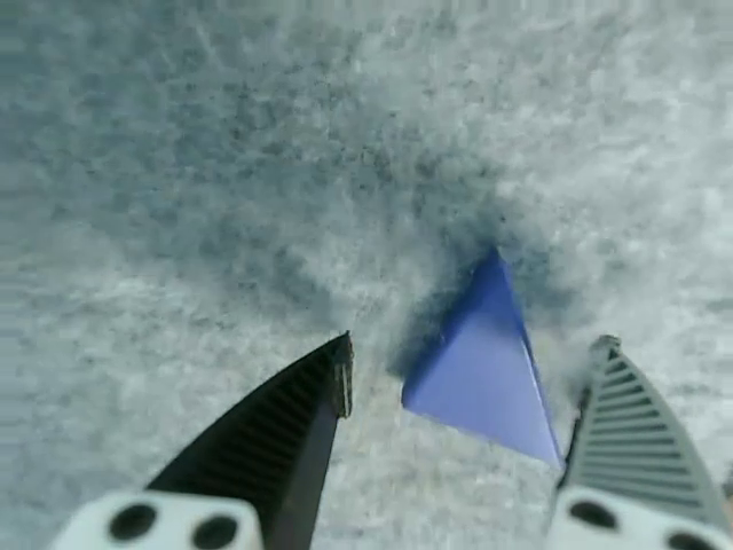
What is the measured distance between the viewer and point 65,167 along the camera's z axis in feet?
0.36

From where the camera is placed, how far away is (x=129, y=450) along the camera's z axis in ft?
0.51

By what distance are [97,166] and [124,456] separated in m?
0.09

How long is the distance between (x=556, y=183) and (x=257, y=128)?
62mm

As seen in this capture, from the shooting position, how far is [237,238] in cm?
11.7

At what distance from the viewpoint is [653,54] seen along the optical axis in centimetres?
9.5

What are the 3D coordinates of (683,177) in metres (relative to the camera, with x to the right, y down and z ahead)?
(0.065, -0.020, 0.106)

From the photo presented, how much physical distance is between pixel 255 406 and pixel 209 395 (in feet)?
0.15

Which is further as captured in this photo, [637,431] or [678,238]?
[678,238]

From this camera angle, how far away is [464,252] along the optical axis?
117 millimetres

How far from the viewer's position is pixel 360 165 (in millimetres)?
107

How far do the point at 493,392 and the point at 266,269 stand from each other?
0.06 m

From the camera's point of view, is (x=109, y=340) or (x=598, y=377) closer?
(x=598, y=377)

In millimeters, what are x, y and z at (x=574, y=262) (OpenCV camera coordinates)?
(47, -3, 117)

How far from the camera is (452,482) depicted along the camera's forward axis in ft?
0.52

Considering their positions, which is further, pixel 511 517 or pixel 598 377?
pixel 511 517

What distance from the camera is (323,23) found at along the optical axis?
0.10 meters
